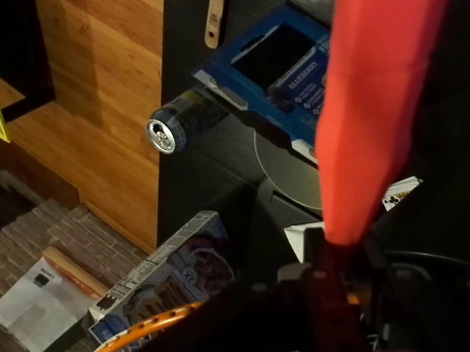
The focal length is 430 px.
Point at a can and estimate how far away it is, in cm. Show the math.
Location: (191, 114)
Edge pixels: (169, 102), (195, 136)
Apparent span = sqrt((195 - 169)^2 + (136 - 102)^2) = 43 px
Real span ≈ 6.3 cm
Distance = focal length * real span / apparent span = 430 * 6.3 / 43 = 63.0 cm
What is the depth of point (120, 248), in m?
3.613
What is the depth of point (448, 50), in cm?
45.9
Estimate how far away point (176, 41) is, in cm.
68.4
